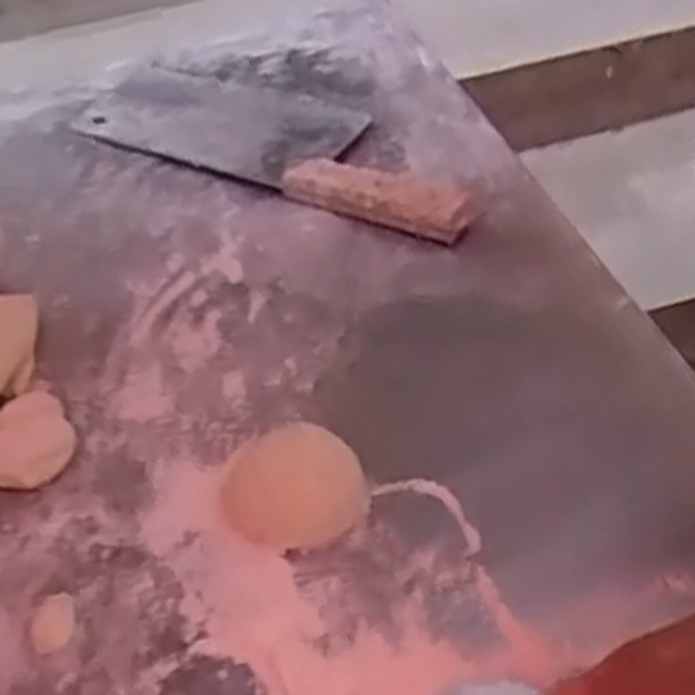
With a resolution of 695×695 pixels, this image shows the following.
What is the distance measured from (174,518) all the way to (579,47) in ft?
4.080

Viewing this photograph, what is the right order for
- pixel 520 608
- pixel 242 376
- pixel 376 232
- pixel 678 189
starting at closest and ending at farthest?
pixel 520 608 < pixel 242 376 < pixel 376 232 < pixel 678 189

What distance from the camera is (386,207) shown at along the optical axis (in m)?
0.654

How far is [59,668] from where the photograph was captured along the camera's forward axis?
0.496 meters

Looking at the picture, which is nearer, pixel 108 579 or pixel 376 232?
pixel 108 579

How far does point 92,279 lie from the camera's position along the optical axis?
0.669m

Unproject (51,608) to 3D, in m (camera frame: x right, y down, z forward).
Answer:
(-0.136, 0.120, 0.508)

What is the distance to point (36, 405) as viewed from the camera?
0.578 m

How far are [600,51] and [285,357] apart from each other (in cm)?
116.5

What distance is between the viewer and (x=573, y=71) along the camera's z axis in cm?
161.3

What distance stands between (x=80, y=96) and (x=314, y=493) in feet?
1.323

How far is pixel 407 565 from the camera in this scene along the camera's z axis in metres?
0.509

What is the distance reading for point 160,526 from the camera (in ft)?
1.782

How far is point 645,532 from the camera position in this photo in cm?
50.6

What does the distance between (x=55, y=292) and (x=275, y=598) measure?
255 millimetres

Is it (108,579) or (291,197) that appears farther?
(291,197)

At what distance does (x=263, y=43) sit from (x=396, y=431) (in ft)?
1.256

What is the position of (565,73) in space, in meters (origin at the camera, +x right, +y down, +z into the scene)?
(0.318, -0.400, 1.607)

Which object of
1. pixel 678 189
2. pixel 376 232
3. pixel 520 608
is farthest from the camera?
pixel 678 189

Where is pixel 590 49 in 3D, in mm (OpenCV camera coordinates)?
(355, -434, 1607)

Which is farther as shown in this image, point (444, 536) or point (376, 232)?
point (376, 232)

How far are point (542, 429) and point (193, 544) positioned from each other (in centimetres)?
18.3

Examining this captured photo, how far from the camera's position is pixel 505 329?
1.994ft
